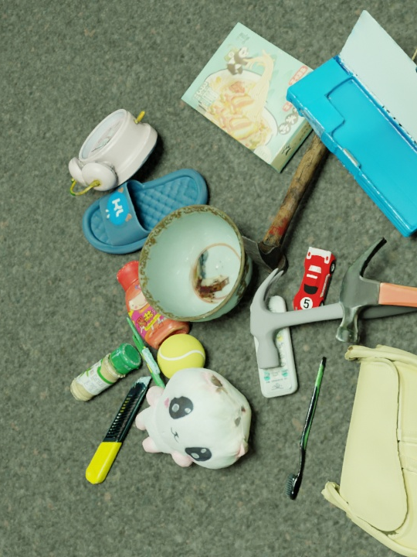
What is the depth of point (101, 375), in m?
1.016
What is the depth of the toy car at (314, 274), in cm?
94.9
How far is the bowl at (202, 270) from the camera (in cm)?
97.4
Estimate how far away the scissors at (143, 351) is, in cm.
99.6
